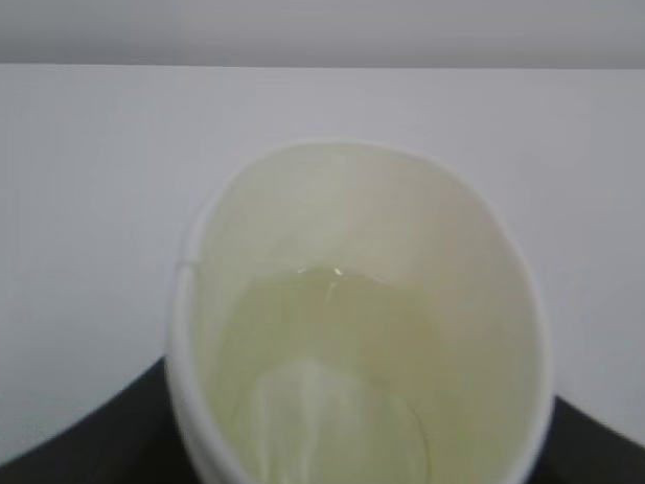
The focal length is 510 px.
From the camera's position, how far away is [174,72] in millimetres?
336

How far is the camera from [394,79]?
0.35 meters

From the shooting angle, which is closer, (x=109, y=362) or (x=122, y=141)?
(x=109, y=362)

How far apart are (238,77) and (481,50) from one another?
0.18m

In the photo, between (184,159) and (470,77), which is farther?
(470,77)

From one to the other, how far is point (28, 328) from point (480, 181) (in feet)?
0.69

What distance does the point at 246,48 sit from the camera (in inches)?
14.19

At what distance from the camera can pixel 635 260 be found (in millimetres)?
226

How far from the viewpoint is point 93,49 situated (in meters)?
0.35

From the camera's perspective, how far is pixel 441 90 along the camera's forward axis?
13.55 inches

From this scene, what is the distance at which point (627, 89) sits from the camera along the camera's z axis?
0.36 meters

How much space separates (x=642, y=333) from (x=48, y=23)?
1.225 feet

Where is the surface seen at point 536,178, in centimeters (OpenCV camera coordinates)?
(11.3, -3.4, 27.1)

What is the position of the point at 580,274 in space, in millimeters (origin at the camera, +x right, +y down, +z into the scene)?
(108, 13, 218)

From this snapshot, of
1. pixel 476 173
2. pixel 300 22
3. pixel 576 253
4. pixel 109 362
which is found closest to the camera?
pixel 109 362

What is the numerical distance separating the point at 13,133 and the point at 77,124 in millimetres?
31

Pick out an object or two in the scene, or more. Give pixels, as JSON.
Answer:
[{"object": "paper cup", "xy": [361, 322]}]

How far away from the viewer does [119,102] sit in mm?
300
